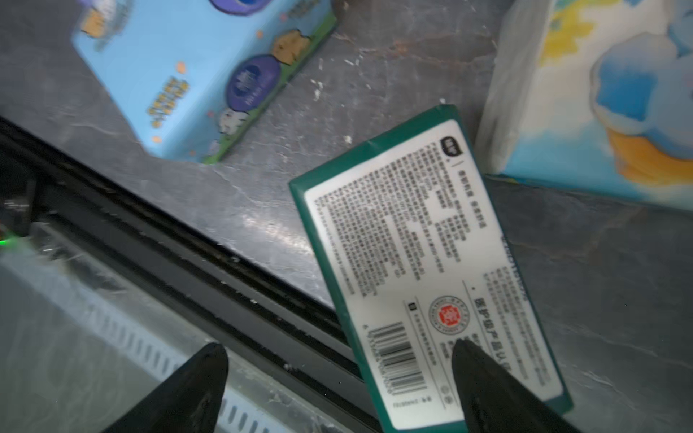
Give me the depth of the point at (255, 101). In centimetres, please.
17.0 cm
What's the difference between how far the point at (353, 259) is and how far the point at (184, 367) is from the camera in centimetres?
4.3 cm
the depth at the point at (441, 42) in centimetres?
15.6 cm
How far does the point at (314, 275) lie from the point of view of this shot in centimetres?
18.8 cm
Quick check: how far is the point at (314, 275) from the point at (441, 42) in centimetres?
17.3 cm
